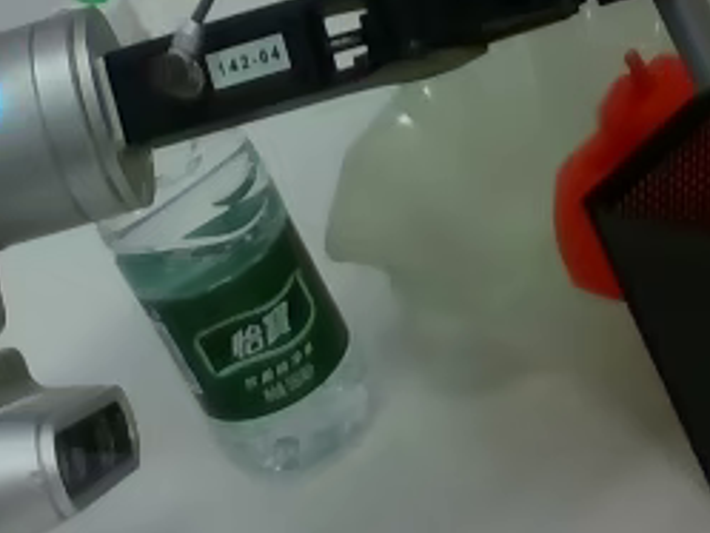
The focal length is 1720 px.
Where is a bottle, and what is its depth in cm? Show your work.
Pixel: (218, 263)
Edge pixels: (165, 345), (315, 268)
Span in pixels = √((315 − 165)² + (345 − 268)²) = 169 px
True span ≈ 5.6 cm
Depth = focal length × true span / span in pixels = 1720 × 5.6 / 169 = 57.0 cm
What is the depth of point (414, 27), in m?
0.435
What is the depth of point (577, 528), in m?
0.512
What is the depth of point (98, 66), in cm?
45.5
